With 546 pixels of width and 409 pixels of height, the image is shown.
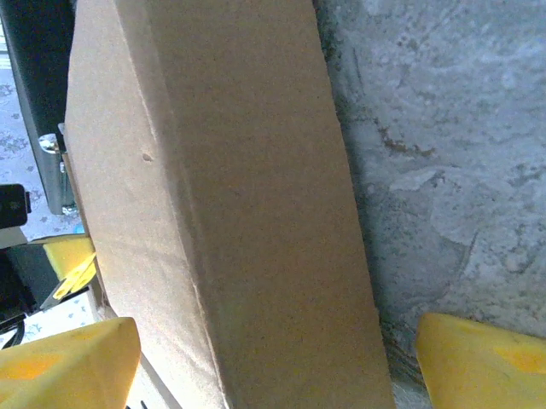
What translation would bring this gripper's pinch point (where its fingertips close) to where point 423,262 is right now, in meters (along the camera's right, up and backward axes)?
(0.041, 0.019, -0.001)

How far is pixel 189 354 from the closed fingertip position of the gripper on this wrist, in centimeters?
2.7

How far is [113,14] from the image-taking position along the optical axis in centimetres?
7.5

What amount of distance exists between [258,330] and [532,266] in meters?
0.064

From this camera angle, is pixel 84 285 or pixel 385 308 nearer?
pixel 385 308

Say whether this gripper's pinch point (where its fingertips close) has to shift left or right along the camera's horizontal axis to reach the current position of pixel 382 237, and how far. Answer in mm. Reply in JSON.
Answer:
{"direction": "right", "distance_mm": 33}

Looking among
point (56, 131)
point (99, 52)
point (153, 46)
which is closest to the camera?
point (153, 46)

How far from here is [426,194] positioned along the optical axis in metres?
0.089

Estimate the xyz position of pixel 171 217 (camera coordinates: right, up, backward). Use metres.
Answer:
(-0.024, -0.003, -0.078)

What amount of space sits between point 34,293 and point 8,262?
3.7 cm

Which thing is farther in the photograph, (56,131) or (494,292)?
(56,131)

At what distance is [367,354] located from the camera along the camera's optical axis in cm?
9.9

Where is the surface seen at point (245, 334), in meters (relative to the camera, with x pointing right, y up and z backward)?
(-0.007, -0.031, -0.080)

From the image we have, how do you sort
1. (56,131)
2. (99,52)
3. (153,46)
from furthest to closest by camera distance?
(56,131)
(99,52)
(153,46)

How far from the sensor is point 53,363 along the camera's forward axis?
0.070 metres

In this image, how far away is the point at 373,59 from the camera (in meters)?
0.092

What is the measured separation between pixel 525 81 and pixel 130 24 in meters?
0.083

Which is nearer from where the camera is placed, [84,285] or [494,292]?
[494,292]

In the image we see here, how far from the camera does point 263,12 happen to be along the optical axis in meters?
0.083

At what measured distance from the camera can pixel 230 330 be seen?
7.8cm

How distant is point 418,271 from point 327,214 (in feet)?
0.106

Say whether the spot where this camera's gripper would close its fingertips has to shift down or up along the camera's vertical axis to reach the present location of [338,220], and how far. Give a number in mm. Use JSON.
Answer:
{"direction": "up", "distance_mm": 31}

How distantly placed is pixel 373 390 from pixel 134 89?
0.106 meters

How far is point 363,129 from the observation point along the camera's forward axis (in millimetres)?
100

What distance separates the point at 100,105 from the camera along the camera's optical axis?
11.9cm

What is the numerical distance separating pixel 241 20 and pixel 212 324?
73 millimetres

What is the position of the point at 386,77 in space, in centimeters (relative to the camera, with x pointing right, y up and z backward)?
(3.1, 3.5, -9.0)
